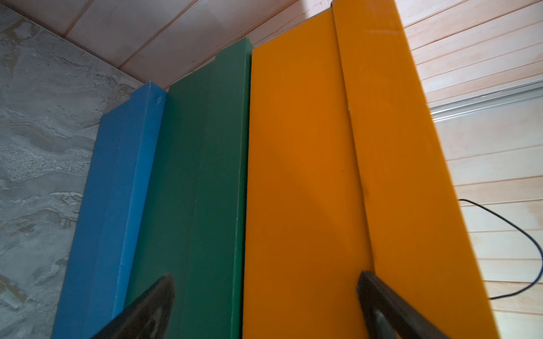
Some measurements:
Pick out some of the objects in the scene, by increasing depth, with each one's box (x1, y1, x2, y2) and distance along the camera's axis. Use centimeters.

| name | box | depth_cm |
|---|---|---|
| orange box | [243, 0, 498, 339] | 11.1 |
| green box | [127, 38, 252, 339] | 15.2 |
| blue box | [52, 82, 167, 339] | 18.1 |

